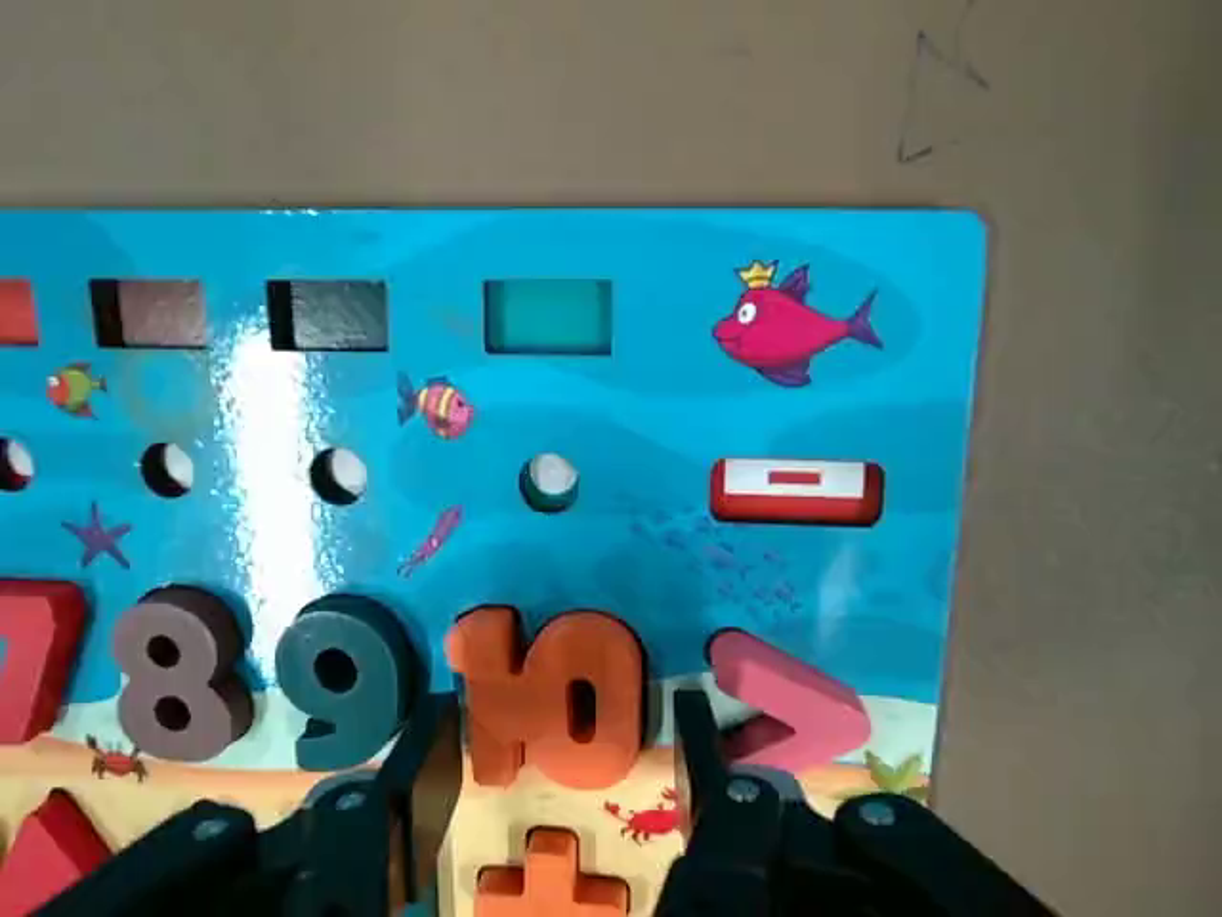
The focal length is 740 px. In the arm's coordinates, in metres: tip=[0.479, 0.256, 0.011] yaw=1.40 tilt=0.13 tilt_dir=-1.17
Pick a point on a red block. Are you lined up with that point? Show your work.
Red block: at (41, 612)
Spot straight below the gripper: (573, 720)
Error right in the image ~ -0.117 m
Error up in the image ~ 0.021 m
Image right, in the arm's axes = (cos(yaw), sin(yaw)) = (cos(1.40), sin(1.40)) = (0.170, 0.985)
Image up, in the arm's axes = (-sin(yaw), cos(yaw)) = (-0.985, 0.170)
Move = error right * image right + error up * image up = -0.117 * (0.170, 0.985) + 0.021 * (-0.985, 0.170) = (-0.041, -0.112) m
Target = tip + move = (0.479, 0.256) + (-0.041, -0.112) = (0.438, 0.144) m
Length of the move = sqrt((-0.041)**2 + (-0.112)**2) = 0.119 m
Lined up (within 0.02 m)? 0.119 >= 0.02, so no
